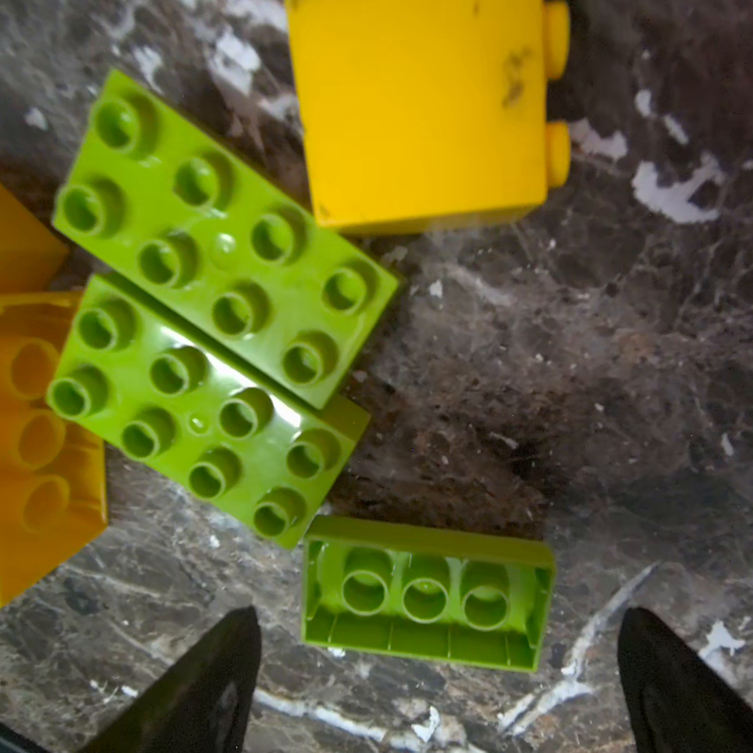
To center the yellow square brick at (434,147) on the tool axis, the gripper moves 0.001m to the left and 0.089m up.
The off-center distance of the lime green brick at (149,385) from the gripper centerline is 0.060m to the left.
To be level with the yellow square brick at (434,147), the gripper must still advance 0.014m.
